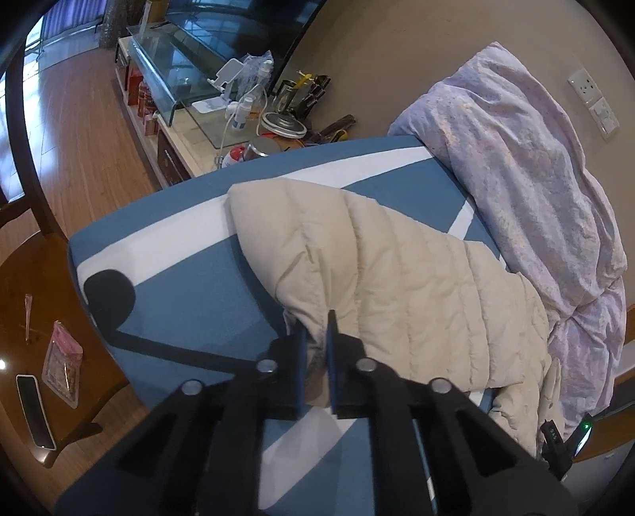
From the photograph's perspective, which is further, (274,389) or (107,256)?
(107,256)

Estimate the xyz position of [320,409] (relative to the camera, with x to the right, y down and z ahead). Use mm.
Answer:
(2, 83, 117)

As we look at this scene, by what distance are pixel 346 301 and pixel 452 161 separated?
0.407m

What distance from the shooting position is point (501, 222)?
1.212ft

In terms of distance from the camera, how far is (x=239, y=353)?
11.0 cm

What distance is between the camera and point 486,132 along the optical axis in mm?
332

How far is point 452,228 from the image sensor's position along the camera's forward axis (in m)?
0.297

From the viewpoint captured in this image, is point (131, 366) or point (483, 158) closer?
point (131, 366)

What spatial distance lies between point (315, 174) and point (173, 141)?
23.90 inches

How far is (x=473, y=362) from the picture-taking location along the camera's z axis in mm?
176

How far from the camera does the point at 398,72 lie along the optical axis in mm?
493

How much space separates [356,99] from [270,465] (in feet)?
2.615

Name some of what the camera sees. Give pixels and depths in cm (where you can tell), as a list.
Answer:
- cluttered glass-topped cabinet (191, 79)
- beige quilted puffer jacket (397, 270): 16.4 cm
- crumpled lilac duvet (536, 171)
- wooden table (24, 357)

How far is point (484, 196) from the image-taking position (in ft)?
1.224

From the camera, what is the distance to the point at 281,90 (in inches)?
23.73

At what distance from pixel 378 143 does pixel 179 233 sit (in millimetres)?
276

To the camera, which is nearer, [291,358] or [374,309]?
[291,358]

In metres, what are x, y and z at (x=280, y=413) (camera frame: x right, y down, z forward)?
(-0.011, 0.048, 0.064)
